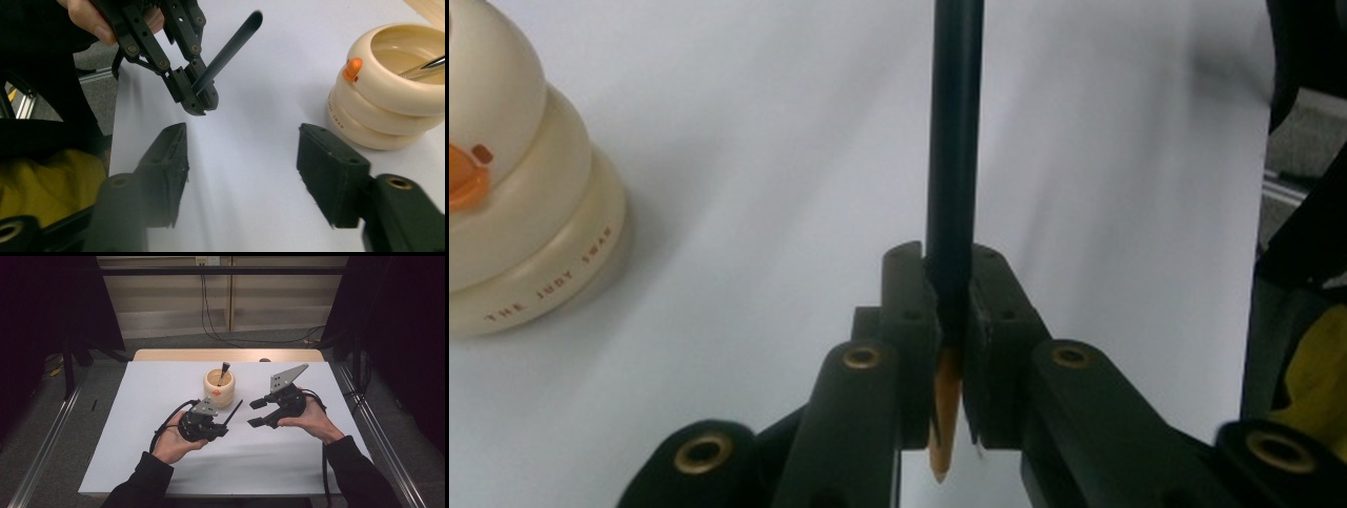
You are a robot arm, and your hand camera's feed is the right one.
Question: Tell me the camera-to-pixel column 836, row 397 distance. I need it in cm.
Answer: 6.2 centimeters

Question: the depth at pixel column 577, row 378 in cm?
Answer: 18.5 centimeters

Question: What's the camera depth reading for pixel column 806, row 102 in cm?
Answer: 26.9 centimeters

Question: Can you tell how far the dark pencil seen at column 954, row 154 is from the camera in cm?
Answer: 8.2 centimeters

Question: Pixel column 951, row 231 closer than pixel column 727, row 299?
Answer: Yes

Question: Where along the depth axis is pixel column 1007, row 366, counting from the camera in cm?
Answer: 7.5 centimeters

